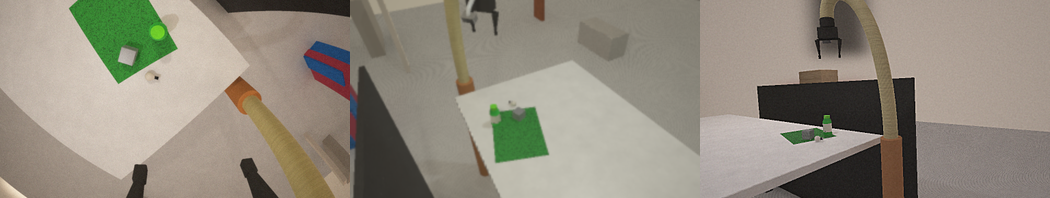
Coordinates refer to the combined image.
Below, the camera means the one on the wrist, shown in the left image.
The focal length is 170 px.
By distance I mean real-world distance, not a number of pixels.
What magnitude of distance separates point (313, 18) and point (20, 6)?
6.752 feet

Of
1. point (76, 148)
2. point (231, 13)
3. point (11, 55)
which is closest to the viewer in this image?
point (11, 55)

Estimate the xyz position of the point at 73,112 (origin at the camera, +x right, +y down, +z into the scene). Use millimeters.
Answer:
(-359, 47, 518)

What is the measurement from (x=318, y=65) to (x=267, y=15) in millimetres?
655

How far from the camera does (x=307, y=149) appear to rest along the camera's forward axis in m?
1.89

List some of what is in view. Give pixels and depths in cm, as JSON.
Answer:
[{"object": "bulb", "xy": [150, 76], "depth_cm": 45.5}, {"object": "bottle", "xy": [158, 31], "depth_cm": 33.5}, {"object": "cube", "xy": [127, 55], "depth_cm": 40.7}]

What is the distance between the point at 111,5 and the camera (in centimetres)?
38.1

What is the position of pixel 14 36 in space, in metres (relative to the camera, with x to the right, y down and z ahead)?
(-0.569, -0.224, 0.373)

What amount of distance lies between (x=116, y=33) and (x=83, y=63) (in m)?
0.14

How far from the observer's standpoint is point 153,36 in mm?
339

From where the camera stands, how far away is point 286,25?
114.7cm

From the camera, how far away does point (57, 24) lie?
38.6 cm

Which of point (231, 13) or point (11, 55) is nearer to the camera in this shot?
point (11, 55)

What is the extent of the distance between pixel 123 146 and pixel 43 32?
0.49 metres

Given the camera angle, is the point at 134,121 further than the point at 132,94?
Yes

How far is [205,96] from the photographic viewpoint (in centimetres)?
51.6

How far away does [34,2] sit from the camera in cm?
33.8

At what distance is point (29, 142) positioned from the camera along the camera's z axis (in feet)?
5.22
